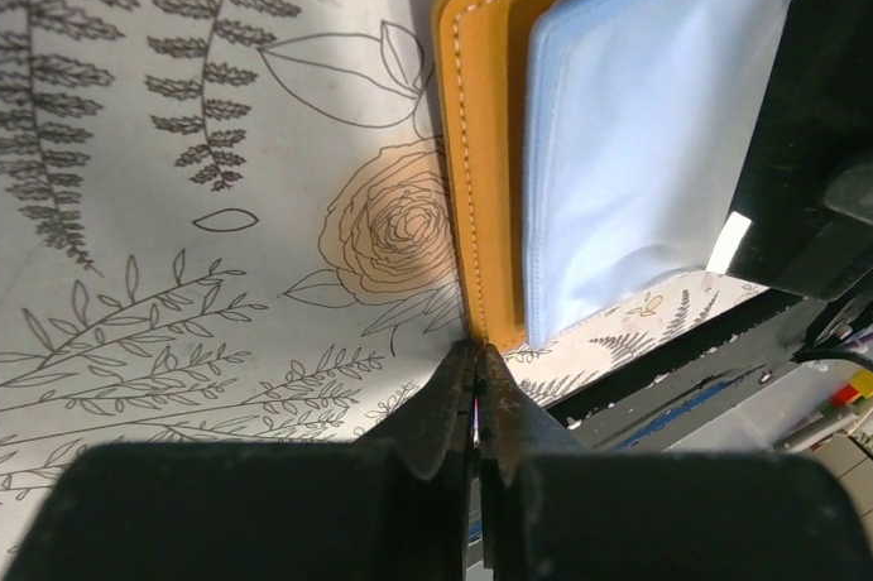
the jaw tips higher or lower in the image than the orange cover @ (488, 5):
Lower
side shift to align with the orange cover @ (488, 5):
Right: 0.003 m
